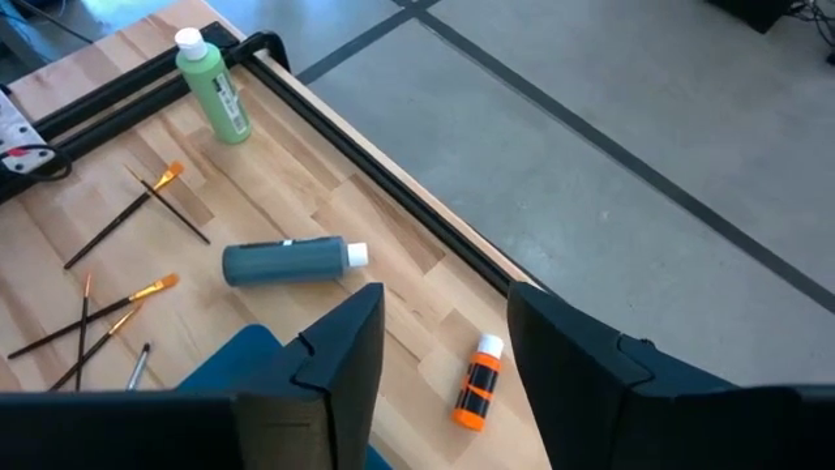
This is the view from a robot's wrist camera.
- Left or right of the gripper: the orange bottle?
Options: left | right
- right
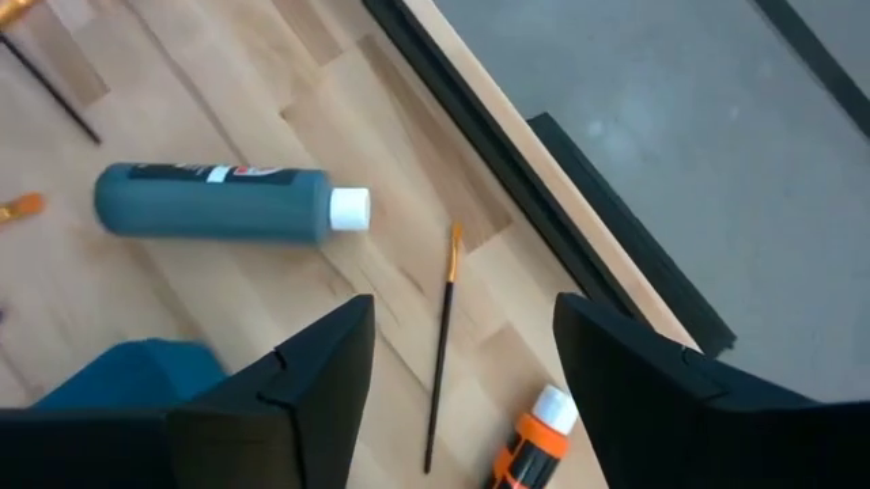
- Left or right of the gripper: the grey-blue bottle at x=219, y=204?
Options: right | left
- left
